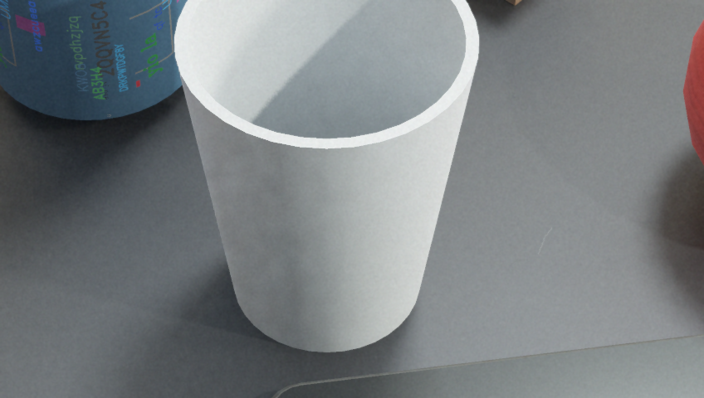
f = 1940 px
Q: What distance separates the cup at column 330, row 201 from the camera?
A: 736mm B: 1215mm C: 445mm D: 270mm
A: C
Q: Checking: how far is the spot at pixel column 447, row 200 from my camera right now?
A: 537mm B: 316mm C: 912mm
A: A
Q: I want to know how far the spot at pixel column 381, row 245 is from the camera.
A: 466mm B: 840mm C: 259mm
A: A
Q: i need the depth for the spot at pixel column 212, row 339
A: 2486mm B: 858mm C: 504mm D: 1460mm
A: C
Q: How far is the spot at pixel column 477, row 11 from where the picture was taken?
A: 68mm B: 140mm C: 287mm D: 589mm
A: D
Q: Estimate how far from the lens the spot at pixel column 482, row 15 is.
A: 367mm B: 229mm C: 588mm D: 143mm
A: C
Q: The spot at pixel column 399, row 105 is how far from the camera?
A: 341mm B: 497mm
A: B
